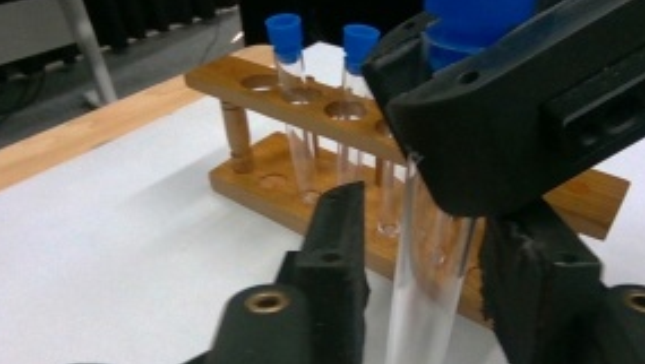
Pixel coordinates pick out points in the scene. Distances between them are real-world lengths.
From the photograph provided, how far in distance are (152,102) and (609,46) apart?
48.7cm

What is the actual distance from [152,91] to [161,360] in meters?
0.345

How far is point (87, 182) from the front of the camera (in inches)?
14.37

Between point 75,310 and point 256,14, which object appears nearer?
point 75,310

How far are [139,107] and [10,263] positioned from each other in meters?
0.227

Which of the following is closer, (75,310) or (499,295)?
(499,295)

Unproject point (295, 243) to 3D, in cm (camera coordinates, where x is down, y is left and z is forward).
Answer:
(3.7, 1.5, 29.9)

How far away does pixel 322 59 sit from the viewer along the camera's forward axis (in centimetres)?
52.5

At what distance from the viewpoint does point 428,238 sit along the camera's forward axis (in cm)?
8.9

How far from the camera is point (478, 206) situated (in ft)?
0.246

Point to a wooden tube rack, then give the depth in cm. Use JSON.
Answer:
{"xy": [580, 197], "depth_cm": 18.5}

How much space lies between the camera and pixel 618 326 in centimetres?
5.9

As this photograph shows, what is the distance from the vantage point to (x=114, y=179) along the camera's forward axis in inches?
14.38

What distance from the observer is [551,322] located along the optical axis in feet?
0.222

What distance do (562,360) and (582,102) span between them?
39 millimetres

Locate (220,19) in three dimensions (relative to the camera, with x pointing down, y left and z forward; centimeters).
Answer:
(-79.7, 48.8, 252.1)

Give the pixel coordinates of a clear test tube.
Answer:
(422,310)

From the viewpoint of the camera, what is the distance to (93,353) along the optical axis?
0.245 meters

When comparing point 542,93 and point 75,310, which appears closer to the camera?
point 542,93
